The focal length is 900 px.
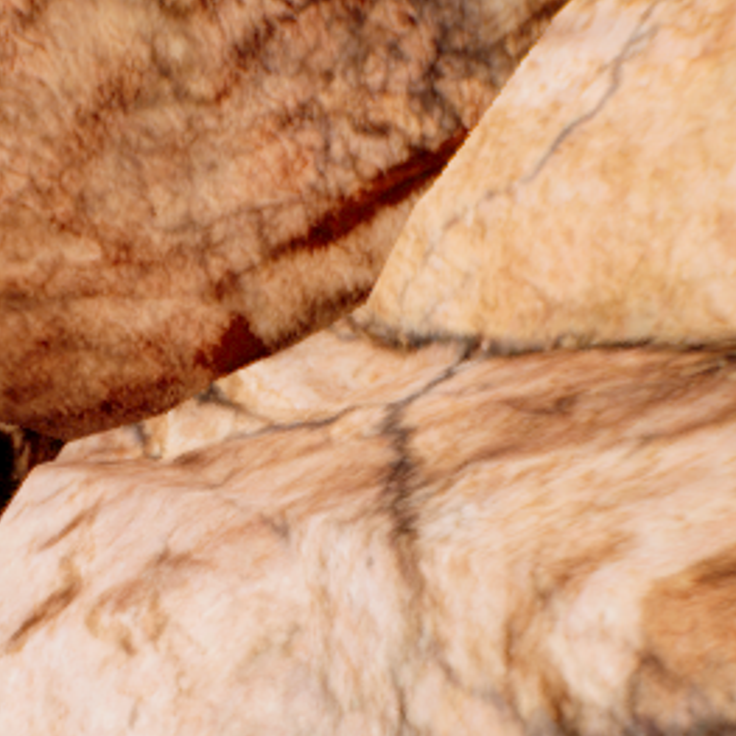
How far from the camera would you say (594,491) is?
3.98 metres

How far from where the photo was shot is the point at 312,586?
4.94 meters

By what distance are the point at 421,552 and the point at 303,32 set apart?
401cm

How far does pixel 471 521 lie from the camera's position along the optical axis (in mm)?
4180

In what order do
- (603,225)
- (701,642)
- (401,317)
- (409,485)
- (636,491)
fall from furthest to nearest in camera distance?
(401,317) > (603,225) > (409,485) > (636,491) > (701,642)

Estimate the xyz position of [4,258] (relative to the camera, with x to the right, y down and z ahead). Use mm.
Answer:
(-2695, -806, 6550)

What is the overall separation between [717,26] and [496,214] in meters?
1.56

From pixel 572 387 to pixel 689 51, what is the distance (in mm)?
2294

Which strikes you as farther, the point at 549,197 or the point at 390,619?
the point at 549,197

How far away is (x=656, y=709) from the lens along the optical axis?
2797 millimetres

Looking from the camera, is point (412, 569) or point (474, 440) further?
point (474, 440)

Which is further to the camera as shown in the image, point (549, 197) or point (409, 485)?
point (549, 197)

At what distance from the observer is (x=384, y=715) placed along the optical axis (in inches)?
155

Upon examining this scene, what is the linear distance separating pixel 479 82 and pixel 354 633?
465cm

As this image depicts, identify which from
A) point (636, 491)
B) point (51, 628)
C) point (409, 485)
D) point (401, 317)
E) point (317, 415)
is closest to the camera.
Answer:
point (636, 491)

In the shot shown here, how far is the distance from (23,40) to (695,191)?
4149 millimetres

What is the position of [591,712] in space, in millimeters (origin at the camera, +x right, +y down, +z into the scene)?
(731, 1145, 2991)

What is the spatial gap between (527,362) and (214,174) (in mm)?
2612

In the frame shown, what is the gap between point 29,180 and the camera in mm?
6359

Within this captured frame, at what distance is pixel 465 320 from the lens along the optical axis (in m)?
7.05

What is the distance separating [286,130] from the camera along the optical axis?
22.6 ft

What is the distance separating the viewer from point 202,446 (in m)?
7.41

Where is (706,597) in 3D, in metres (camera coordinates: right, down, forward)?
(1.00, 0.72, 2.88)
